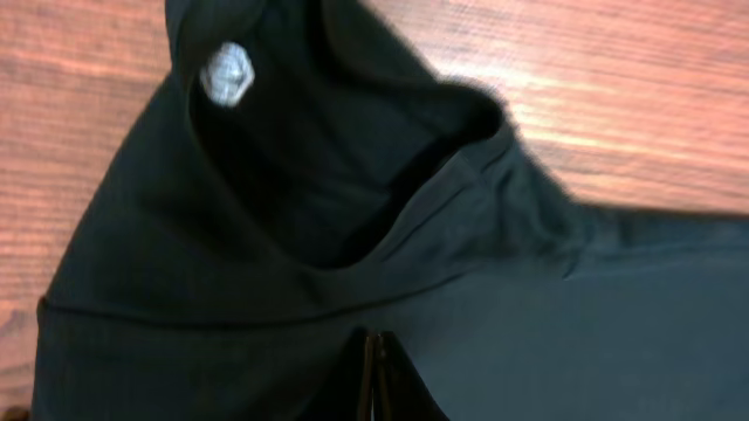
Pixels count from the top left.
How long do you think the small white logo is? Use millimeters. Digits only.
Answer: 20
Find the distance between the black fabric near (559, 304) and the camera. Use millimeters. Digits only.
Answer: 157
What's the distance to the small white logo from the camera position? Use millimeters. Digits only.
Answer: 127
